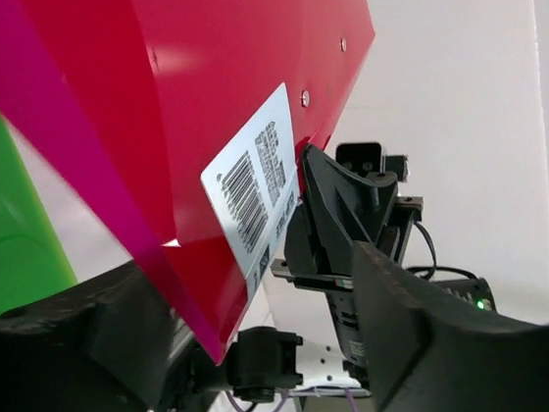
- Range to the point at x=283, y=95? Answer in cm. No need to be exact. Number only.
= 16
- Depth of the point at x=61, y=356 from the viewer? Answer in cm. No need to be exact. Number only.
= 7
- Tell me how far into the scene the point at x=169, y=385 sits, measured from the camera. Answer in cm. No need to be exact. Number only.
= 47
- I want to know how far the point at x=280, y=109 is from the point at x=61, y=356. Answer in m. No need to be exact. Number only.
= 0.12
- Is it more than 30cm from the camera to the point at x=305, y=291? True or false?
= True.
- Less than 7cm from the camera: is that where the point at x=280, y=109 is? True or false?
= False.
